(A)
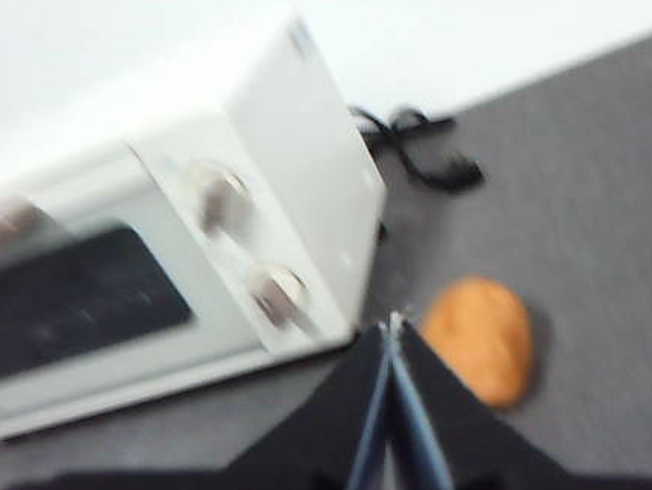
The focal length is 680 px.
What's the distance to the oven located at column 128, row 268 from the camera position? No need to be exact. Estimated at 47 cm.
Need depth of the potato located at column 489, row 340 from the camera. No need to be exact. 37 cm or so.
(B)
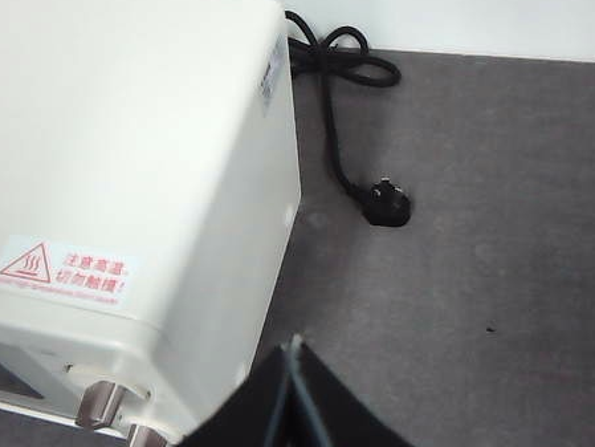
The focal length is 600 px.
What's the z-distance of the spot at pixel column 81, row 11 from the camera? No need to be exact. Roughly 32 cm.
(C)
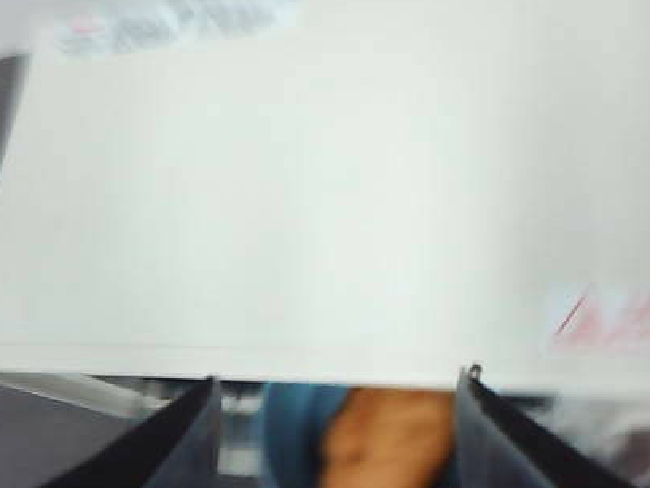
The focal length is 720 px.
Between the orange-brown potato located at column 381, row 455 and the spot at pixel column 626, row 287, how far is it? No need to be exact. Just about 14 cm.
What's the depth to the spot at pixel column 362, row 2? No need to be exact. I'd say 34 cm.
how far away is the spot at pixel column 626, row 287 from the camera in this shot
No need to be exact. Depth: 25 cm.
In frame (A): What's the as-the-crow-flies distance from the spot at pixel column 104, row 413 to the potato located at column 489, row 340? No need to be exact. Roughly 35 cm.
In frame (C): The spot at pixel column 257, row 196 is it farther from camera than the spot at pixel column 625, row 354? Yes.
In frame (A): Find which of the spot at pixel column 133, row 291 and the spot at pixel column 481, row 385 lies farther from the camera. That would be the spot at pixel column 133, row 291.
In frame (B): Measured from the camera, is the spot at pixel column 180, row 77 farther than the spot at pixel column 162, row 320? Yes.
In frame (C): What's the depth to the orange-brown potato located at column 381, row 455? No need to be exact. It's roughly 33 cm from the lens.
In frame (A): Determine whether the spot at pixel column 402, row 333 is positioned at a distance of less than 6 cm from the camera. No.
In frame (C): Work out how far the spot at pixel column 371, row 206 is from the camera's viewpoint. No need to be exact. Estimated at 30 cm.
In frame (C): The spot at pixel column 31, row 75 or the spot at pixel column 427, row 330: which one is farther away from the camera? The spot at pixel column 31, row 75 lies farther out.
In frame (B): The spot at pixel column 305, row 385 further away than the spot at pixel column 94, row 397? No.
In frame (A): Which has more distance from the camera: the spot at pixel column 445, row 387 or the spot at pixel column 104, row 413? The spot at pixel column 104, row 413, I'd say.
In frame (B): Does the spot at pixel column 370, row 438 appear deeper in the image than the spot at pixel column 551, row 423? No.
